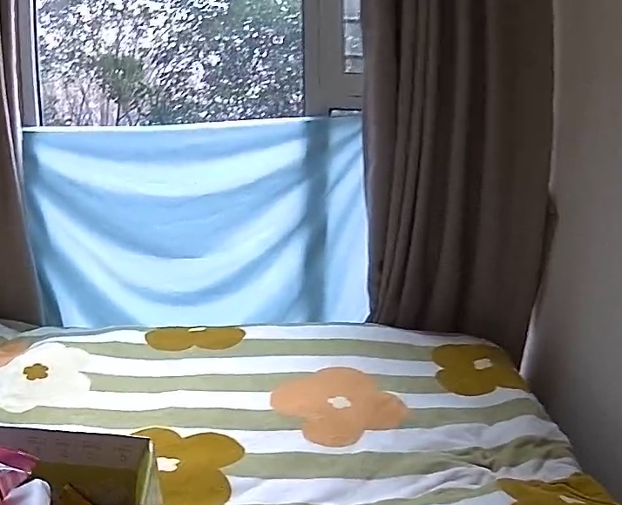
> Please verify whether the lens is less than 0.84 metres from the spot at [354, 232]. Answer yes or no.
No
> What's the straight distance from the spot at [274, 55] over to the spot at [500, 89]? No need to be exact.
0.7 metres
> What depth would a depth sensor at the camera report for the spot at [371, 162]? No need to be exact.
1.5 metres
> Depth reading at the spot at [500, 89]? No need to be exact.
1.4 metres
> How far is the spot at [371, 162] away from the spot at [595, 398]? No need to be exact.
0.8 metres
> whether the spot at [233, 480] is farther from the viewer than the spot at [595, 398]
Answer yes or no.
No
> How far off is the spot at [233, 480] from the spot at [354, 232]? No need to be exact.
1.0 metres
> Where along the depth axis is the spot at [159, 68], counting from the camera? No need to be exact.
1.5 metres
